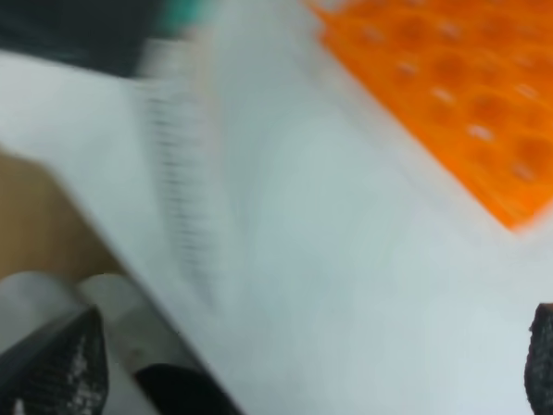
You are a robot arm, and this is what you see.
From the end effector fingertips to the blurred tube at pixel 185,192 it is twenty-nine centimetres.
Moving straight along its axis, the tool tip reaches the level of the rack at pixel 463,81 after twenty-five centimetres.
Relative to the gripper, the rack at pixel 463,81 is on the right.
